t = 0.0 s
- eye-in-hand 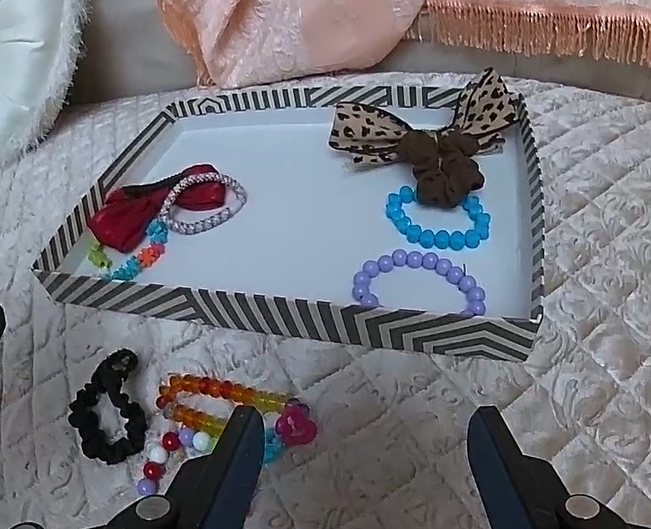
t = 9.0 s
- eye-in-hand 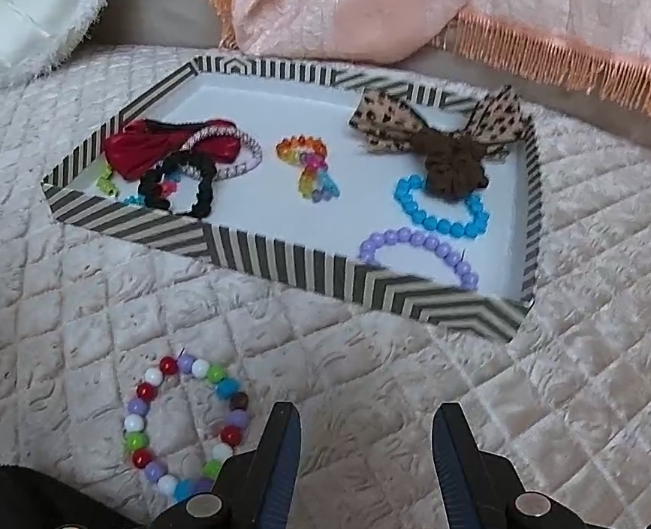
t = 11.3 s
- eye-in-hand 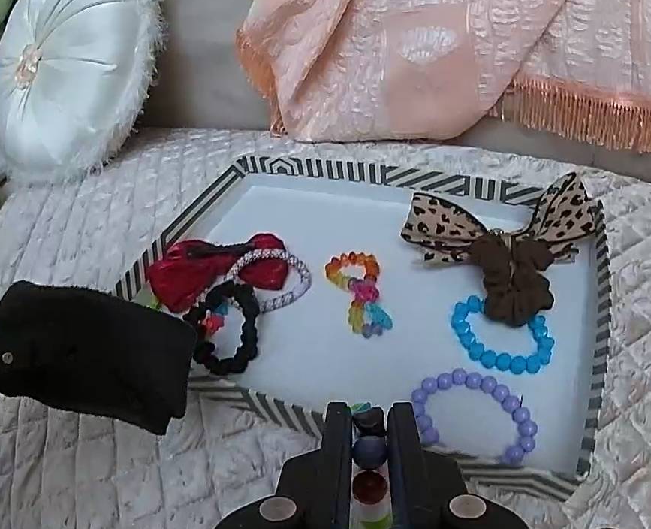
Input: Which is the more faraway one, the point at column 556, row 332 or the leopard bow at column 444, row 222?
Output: the leopard bow at column 444, row 222
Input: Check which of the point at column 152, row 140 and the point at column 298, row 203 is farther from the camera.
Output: the point at column 152, row 140
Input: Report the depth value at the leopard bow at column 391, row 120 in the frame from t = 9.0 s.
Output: 347 millimetres
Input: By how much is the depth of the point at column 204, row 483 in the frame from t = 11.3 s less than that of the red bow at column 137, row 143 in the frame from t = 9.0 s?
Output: 102 millimetres
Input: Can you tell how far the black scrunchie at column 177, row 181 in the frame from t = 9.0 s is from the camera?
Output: 334 millimetres
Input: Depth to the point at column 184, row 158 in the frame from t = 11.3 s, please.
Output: 566 millimetres
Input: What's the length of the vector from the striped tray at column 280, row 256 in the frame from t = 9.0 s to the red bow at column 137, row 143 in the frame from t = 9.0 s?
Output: 180 millimetres
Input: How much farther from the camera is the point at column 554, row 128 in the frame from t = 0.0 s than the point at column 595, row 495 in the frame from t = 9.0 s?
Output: 179 millimetres
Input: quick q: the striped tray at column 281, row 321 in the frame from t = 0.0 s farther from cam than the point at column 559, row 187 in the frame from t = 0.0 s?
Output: nope
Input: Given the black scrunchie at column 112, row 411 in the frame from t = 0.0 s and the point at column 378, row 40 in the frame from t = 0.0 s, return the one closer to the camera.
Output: the black scrunchie at column 112, row 411 in the frame from t = 0.0 s
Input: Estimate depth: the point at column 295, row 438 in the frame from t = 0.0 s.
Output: 201 millimetres
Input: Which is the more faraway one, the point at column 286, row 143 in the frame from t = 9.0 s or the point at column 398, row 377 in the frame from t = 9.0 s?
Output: the point at column 286, row 143 in the frame from t = 9.0 s
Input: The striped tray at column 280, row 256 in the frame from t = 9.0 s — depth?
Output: 250 millimetres
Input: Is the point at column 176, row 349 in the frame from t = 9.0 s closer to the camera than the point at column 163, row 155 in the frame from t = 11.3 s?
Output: yep
